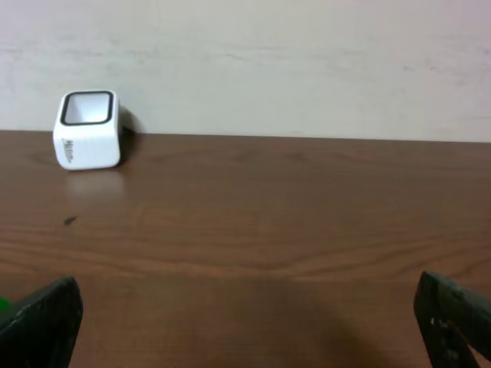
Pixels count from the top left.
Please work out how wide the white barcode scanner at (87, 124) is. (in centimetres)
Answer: 9.0 centimetres.
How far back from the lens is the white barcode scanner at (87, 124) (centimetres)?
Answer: 47.6 centimetres.
